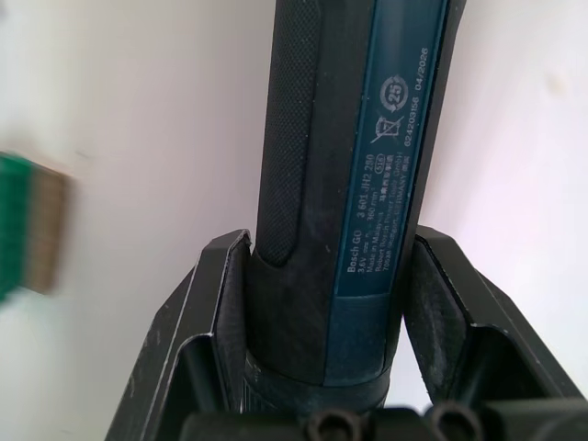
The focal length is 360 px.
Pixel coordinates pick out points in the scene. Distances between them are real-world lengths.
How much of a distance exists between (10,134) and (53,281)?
0.160ft

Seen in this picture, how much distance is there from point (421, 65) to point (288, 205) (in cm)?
3.4

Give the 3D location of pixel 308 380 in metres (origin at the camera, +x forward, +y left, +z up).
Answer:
(0.076, -0.003, -0.034)

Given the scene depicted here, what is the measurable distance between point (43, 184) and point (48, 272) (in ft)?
0.10

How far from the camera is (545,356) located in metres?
0.06

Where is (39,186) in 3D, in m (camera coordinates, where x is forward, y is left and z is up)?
(0.110, 0.080, 0.011)

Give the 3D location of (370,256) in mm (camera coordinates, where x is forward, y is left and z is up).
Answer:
(70, -14, -7)

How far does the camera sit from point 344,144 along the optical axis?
6.4 centimetres

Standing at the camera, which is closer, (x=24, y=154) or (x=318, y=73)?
(x=318, y=73)

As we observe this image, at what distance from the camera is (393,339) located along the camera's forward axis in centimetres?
8.1

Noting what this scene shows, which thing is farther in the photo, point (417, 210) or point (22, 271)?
point (22, 271)

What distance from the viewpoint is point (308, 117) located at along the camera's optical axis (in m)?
0.07

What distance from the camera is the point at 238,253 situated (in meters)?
0.08

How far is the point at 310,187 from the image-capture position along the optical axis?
0.07 meters

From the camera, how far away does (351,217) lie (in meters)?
0.07

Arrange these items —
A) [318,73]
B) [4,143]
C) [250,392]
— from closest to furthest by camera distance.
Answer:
1. [318,73]
2. [250,392]
3. [4,143]

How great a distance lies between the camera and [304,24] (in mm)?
63

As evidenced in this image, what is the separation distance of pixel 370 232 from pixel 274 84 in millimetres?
34

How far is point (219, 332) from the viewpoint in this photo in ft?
0.20

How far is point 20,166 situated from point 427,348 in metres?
0.12

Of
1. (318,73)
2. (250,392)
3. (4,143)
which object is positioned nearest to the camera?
(318,73)
